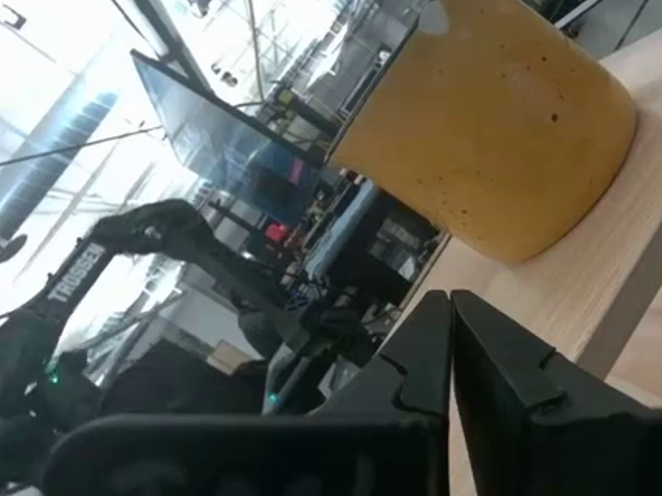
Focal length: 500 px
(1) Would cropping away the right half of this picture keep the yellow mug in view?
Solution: no
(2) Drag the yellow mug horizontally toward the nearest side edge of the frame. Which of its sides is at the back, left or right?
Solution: left
